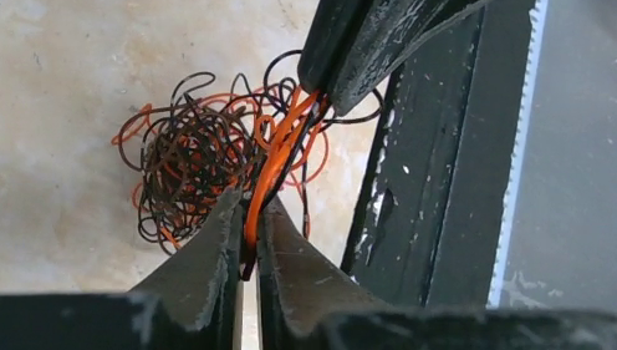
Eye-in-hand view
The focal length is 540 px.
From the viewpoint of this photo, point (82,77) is 30.8 cm away.
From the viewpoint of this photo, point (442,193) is 41.9 cm away.
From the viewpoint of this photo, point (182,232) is 31.2 cm away.
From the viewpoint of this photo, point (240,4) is 36.3 cm away.
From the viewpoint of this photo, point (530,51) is 48.0 cm away.
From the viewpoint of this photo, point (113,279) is 30.5 cm away.
